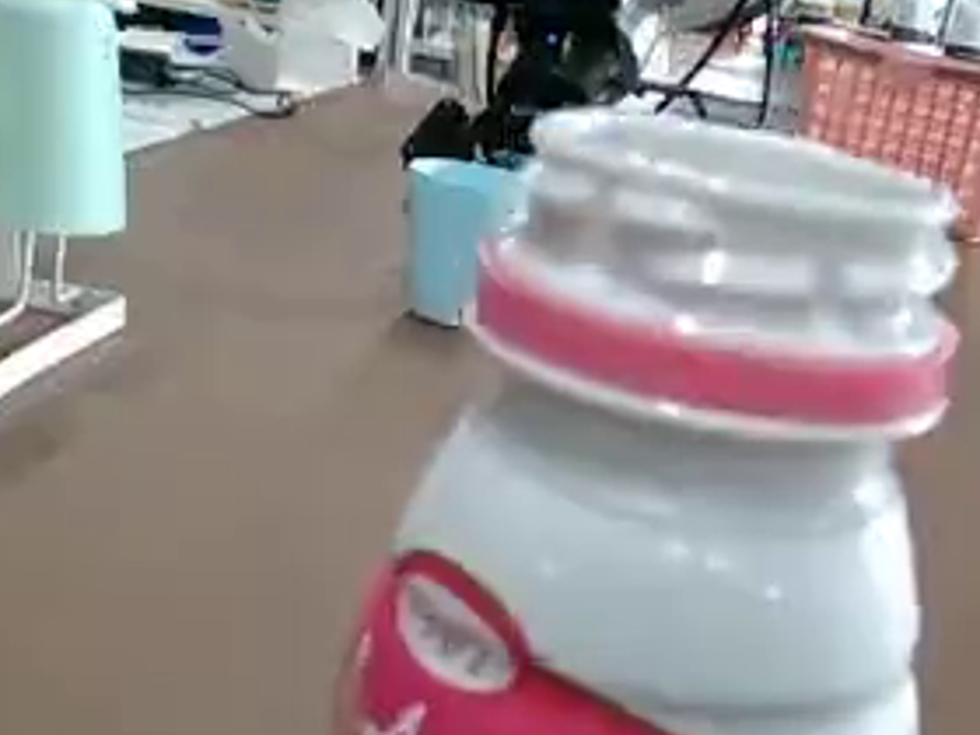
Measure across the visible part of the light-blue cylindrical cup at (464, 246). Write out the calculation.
Actual size: about 8.5 cm
Edge pixels: (462, 321), (467, 163)
Size in the image = sqrt((467 - 462)^2 + (321 - 163)^2) = 158 px
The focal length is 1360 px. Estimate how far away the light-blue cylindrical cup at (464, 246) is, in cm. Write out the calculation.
Depth = focal length * actual size / size in the image = 1360 * 8.5 / 158 = 73.2 cm
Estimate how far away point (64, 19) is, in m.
0.492
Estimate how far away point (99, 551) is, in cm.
45.6
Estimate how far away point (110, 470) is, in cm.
51.6
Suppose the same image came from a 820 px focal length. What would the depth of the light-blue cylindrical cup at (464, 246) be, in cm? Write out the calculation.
Depth = focal length * actual size / size in the image = 820 * 8.5 / 158 = 44.1 cm
